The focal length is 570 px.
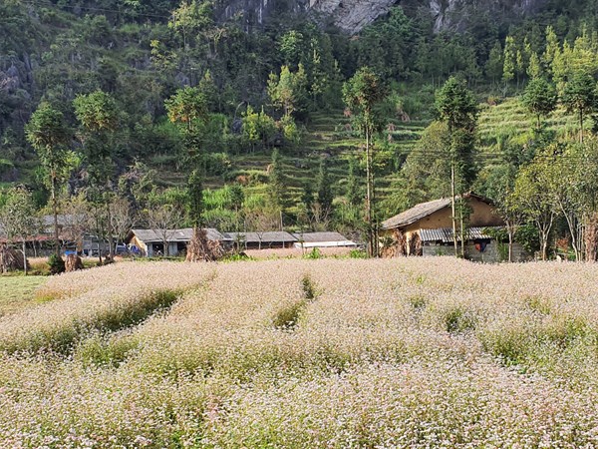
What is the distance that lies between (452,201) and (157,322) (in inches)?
1180

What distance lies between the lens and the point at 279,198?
257ft

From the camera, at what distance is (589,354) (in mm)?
8611

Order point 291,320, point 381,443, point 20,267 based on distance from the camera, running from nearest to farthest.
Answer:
point 381,443 < point 291,320 < point 20,267

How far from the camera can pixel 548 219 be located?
131 ft

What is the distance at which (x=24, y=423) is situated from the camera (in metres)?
5.82

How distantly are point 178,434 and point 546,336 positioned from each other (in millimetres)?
6671

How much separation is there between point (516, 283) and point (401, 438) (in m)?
11.6

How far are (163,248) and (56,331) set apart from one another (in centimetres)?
5386

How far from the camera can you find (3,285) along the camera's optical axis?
26492 mm

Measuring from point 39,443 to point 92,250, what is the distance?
6670cm

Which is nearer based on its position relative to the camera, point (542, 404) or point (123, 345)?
point (542, 404)

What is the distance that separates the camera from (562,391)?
6572 millimetres

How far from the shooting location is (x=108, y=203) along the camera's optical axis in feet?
144

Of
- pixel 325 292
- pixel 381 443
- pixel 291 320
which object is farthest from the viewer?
pixel 325 292

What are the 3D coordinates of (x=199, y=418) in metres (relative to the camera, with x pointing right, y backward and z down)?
(-1.17, -6.71, 2.29)

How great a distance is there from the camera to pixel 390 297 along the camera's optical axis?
13654 millimetres

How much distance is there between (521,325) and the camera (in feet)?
33.6

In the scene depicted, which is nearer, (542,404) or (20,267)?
(542,404)

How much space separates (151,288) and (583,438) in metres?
13.7

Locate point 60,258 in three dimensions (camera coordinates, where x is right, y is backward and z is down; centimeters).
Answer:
(-1524, -3570, 220)

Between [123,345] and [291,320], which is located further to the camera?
[291,320]

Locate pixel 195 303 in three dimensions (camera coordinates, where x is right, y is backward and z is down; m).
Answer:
(-2.57, -14.12, 1.97)
